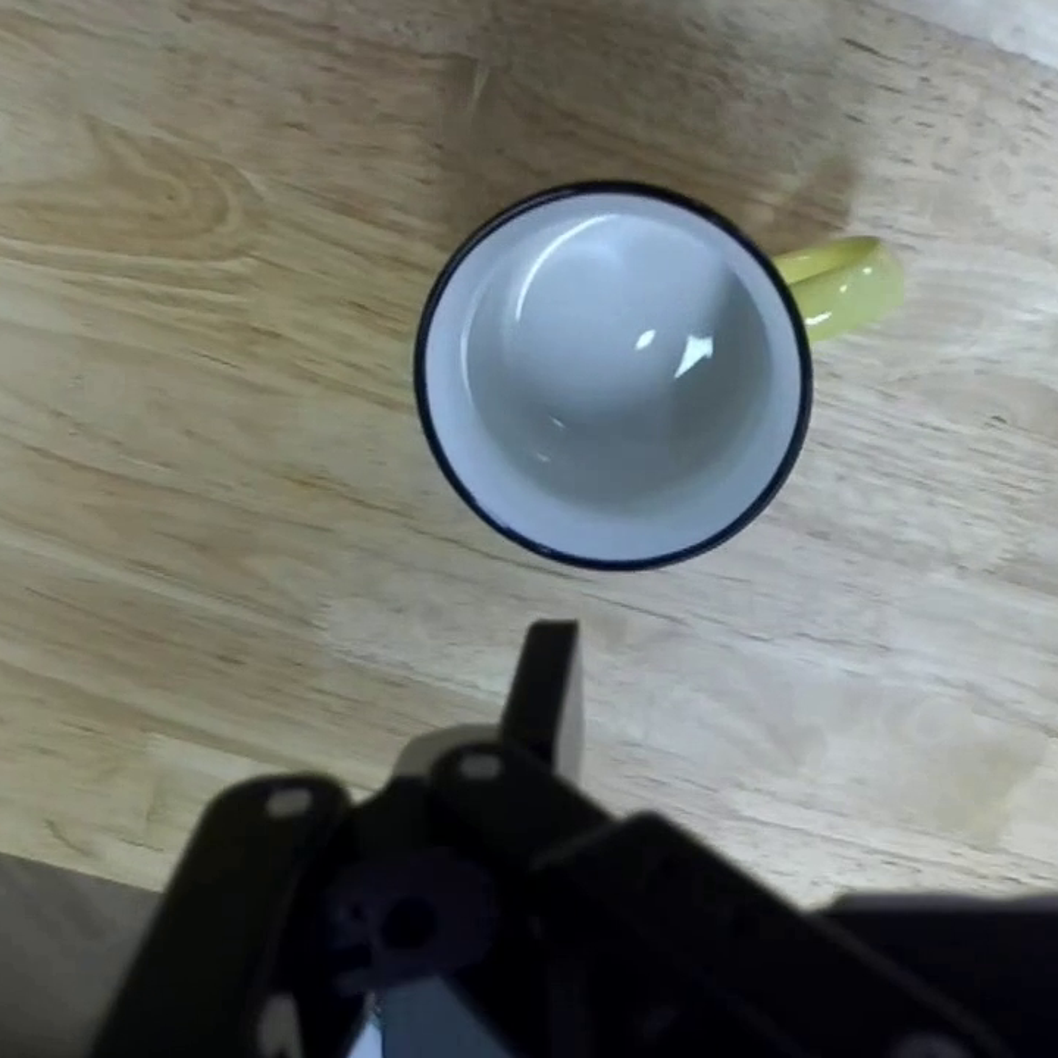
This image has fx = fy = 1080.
1. Can the hand, opened 4.8 centimetres, get around the mug?
No.
